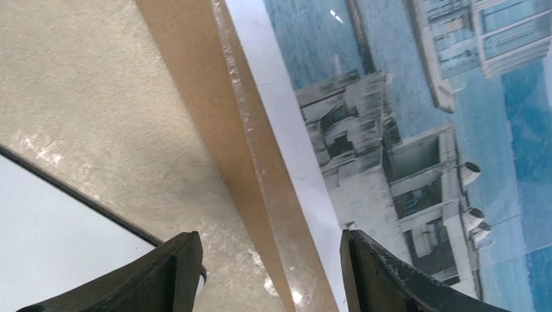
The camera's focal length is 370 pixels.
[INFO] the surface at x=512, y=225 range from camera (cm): 19.0
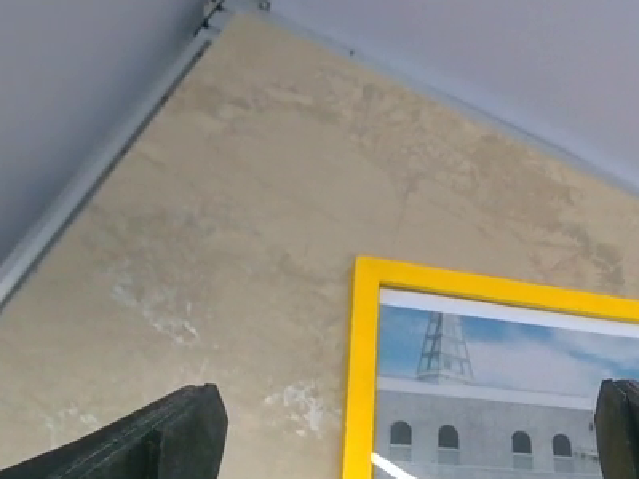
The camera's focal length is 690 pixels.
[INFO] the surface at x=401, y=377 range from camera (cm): 52.9
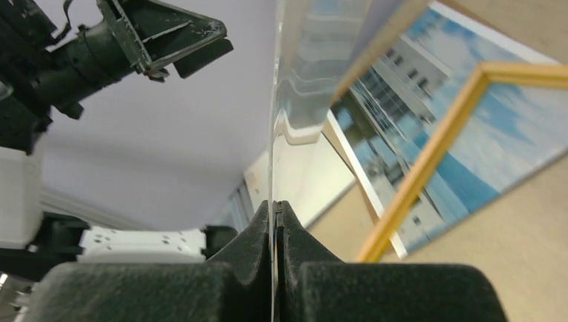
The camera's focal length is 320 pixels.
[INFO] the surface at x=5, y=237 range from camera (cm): 42.8
